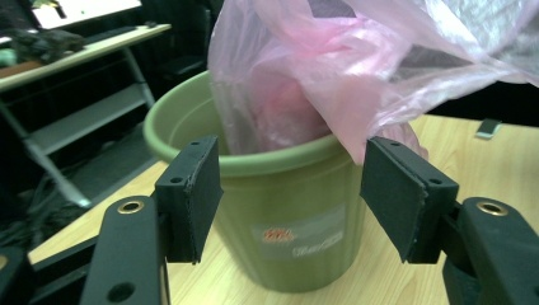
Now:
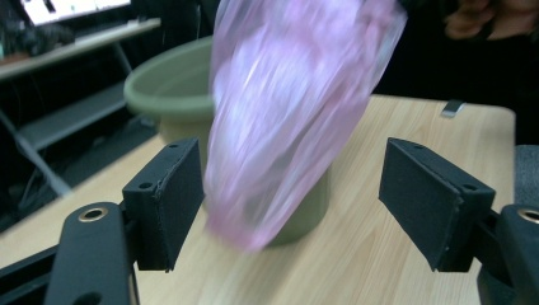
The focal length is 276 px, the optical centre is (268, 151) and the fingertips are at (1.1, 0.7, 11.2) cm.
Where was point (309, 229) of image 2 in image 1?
[342, 271]
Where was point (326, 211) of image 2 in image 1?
[358, 249]
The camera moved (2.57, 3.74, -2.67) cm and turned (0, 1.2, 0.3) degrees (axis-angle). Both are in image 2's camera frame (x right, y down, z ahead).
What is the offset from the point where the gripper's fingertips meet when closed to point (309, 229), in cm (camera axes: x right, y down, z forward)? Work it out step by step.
Match in image 1: (342, 271)
Lens distortion: small
Without the rotation = (342, 271) rotated by (0, -1.2, -0.3) degrees = (336, 270)
Disparity in y = 270 - 229 = 41 px
Pixels from centre = 270 - 151 = 119 px
Depth = (focal length · move down - pixels from centre · move ahead) / disparity = (276 · 3.74 - 119 · (-2.67)) / 41 = (1032.24 - (-317.73)) / 41 = 1349.97 / 41 = 32.9 cm
Right of the camera = (x - centre x) · depth / focal length = (309 - 268) · 32.9 / 276 = 4.9 cm
Down from the camera = (y - centre y) · depth / focal length = (229 - 151) · 32.9 / 276 = 9.3 cm
Offset = (right, down, depth) - fingertips = (4.9, 9.3, 32.9) - (1.1, 0.7, 11.2) = (3.8, 8.6, 21.7) cm
Between the fingers? no
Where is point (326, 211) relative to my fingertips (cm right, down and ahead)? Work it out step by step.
Match in image 1: (358, 249)
Lens distortion: small
Without the rotation = (358, 249) rotated by (0, -1.2, -0.3) degrees = (352, 248)
Disparity in y = 248 - 211 = 37 px
Pixels from centre = 248 - 151 = 97 px
Depth = (focal length · move down - pixels from centre · move ahead) / disparity = (276 · 3.74 - 97 · (-2.67)) / 37 = (1032.24 - (-258.99)) / 37 = 1291.23 / 37 = 34.9 cm
Right of the camera = (x - centre x) · depth / focal length = (326 - 268) · 34.9 / 276 = 7.3 cm
Down from the camera = (y - centre y) · depth / focal length = (211 - 151) · 34.9 / 276 = 7.6 cm
Offset = (right, down, depth) - fingertips = (7.3, 7.6, 34.9) - (1.1, 0.7, 11.2) = (6.2, 6.9, 23.7) cm
Between the fingers? no
